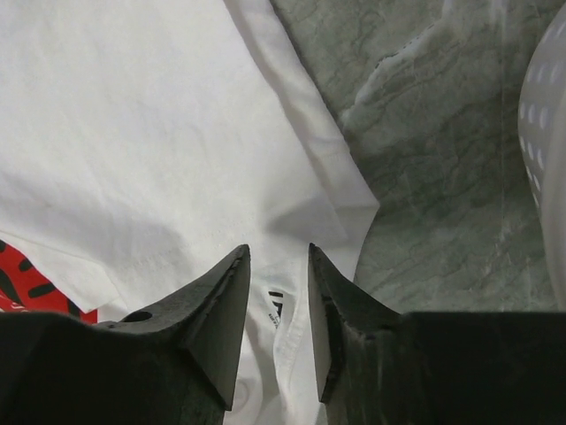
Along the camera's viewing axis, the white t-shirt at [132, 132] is 0.162 m out.
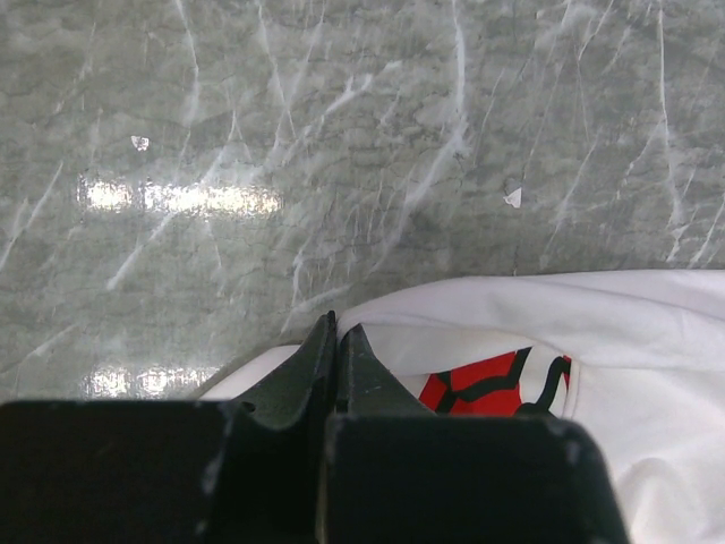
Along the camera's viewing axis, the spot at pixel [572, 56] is 0.217 m out.
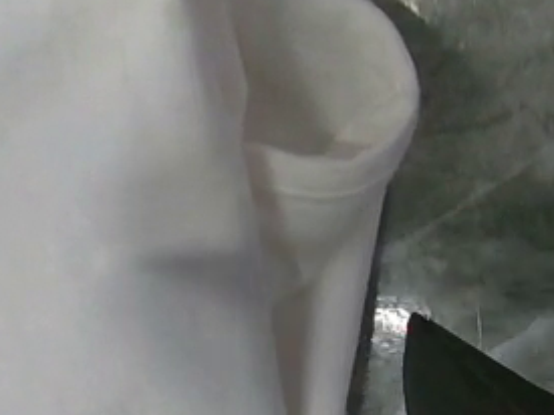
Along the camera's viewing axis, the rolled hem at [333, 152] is 0.156 m out.
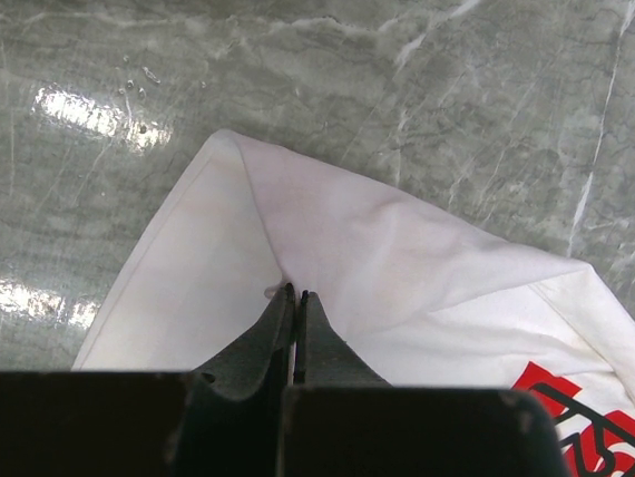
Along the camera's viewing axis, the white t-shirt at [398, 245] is 0.221 m out.
